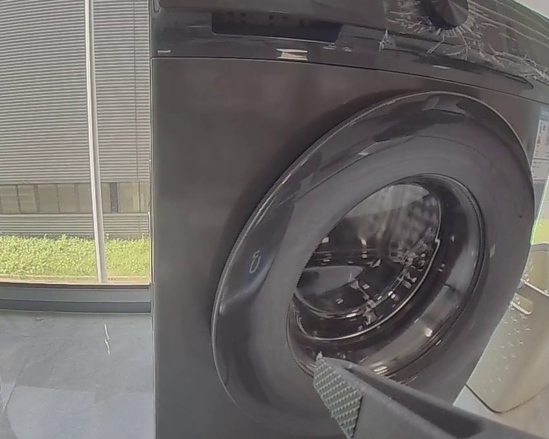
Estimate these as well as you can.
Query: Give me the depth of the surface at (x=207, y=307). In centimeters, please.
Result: It's 35.9 cm away.
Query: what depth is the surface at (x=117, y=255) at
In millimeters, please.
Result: About 968 mm from the camera.
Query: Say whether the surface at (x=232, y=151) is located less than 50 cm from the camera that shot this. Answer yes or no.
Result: Yes.
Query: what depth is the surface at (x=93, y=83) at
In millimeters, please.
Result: The surface at (x=93, y=83) sits about 761 mm away.
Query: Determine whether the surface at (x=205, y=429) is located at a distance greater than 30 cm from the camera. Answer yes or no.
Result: Yes.
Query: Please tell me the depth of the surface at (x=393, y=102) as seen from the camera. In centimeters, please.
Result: Roughly 34.3 cm from the viewpoint.
